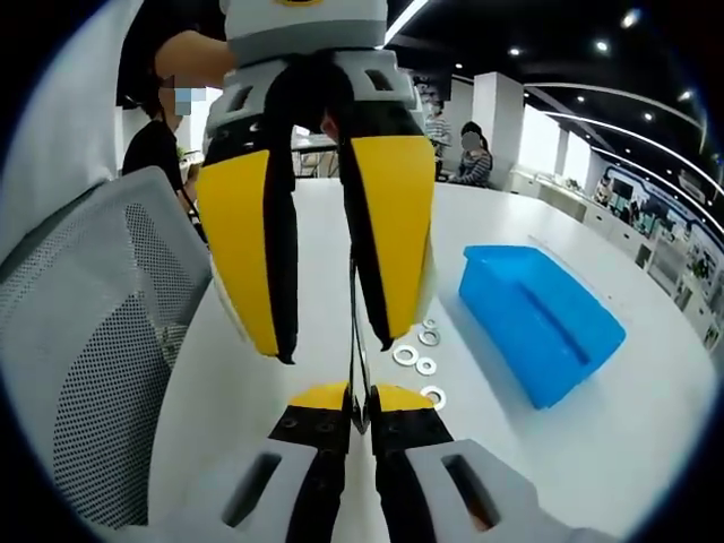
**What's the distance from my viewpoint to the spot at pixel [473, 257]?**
The camera is 20.7 cm from the spot at pixel [473, 257].

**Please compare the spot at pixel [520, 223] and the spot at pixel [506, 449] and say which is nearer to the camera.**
The closer one is the spot at pixel [506, 449].

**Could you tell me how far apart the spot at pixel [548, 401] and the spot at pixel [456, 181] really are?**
approx 225.2 cm

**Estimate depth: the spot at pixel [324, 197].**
Its depth is about 52.6 cm.

